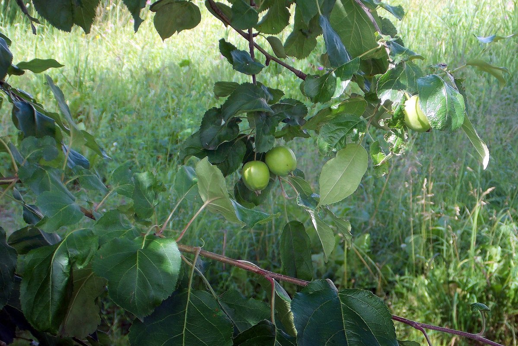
<question>Among the green apple at (415, 115) and the green leaf at (53, 278), which one is larger lengthwise? Answer in a sentence.</question>
<answer>Comparing the real dimensions of the green apple at (415, 115) and the green leaf at (53, 278), the bigger is the green leaf.</answer>
<question>Tell me how wide the green leaf at (53, 278) is. A rough figure will do. Answer in a sentence.</question>
<answer>Edge to edge, the green leaf at (53, 278) spans 6 cm.</answer>
<question>Distance between the green leaf at (53, 278) and the green apple at (415, 115) please
A rough figure will do. Answer in a sentence.</question>
<answer>The real-world distance between the green leaf at (53, 278) and the green apple at (415, 115) is approximately 39 cm.</answer>
<question>Find the depth of the green apple at (415, 115). A rough figure will do. Answer in a sentence.</question>
<answer>The green apple at (415, 115) lies at roughly 67 cm from the camera.</answer>
